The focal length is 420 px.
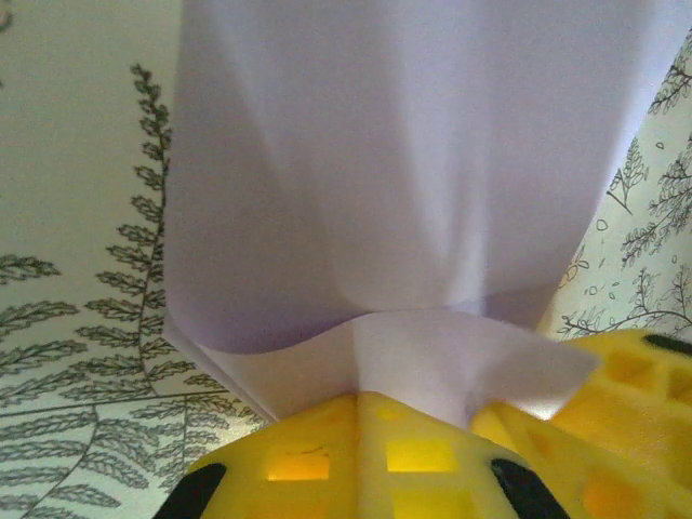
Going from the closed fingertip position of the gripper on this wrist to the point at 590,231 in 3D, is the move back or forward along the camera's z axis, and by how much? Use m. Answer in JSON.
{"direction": "forward", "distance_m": 0.022}

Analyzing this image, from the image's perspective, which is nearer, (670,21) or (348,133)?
(348,133)

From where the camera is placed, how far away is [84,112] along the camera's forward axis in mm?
49

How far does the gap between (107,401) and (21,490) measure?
0.02 m

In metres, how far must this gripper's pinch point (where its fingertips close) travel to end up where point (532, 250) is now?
0.06

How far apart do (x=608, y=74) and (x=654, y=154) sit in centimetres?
3.7

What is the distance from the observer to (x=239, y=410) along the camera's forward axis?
78 mm

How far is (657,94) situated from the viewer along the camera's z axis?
0.11 metres

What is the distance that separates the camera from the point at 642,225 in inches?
5.14

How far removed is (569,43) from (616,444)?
93mm

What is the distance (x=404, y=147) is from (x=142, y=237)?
0.04m

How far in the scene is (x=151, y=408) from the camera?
6.8 centimetres

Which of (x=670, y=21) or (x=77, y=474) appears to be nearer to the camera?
(x=77, y=474)

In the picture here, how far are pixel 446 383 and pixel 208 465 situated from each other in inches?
2.54

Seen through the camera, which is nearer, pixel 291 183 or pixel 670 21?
pixel 291 183

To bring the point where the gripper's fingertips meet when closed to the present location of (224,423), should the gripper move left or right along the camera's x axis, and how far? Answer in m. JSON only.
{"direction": "left", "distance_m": 0.025}

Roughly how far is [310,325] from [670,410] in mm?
81

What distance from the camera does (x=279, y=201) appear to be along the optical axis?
6.6 cm

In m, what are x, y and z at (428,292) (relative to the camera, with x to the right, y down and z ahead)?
(0.017, 0.007, 0.092)

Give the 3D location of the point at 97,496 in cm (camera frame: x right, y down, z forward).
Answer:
(-4.2, 3.9, 6.9)

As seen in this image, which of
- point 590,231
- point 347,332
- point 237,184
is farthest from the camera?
point 590,231

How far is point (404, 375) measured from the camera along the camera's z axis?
9.8 centimetres

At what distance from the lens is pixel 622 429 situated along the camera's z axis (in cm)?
9.9

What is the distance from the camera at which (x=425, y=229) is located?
0.08 metres

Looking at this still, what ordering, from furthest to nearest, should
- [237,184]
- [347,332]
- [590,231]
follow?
[590,231], [347,332], [237,184]

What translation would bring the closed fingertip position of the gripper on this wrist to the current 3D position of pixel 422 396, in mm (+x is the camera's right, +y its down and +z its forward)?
(16, -1, 11)

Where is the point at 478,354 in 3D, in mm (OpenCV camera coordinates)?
(34, 25, 111)
